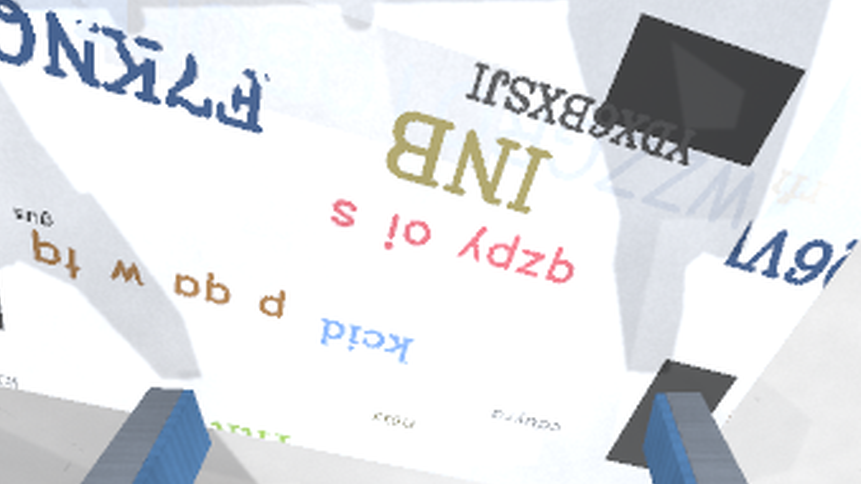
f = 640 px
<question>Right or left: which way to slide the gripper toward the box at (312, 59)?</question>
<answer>left</answer>
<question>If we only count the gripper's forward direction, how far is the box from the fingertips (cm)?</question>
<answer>about 1.3 centimeters</answer>
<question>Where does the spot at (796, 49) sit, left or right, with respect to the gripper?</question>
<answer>right</answer>
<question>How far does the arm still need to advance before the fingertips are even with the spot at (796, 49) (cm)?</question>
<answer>about 1.4 centimeters</answer>
